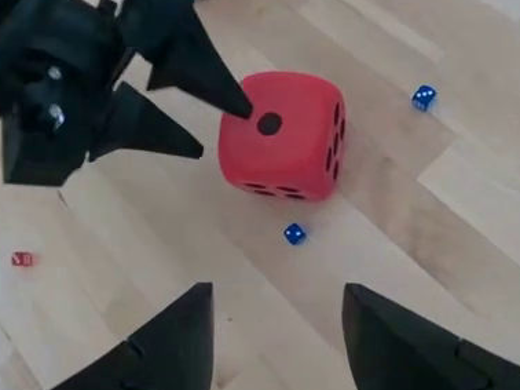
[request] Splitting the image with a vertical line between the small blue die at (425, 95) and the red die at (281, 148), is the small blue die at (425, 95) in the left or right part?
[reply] right
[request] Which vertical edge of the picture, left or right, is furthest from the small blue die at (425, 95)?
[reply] left
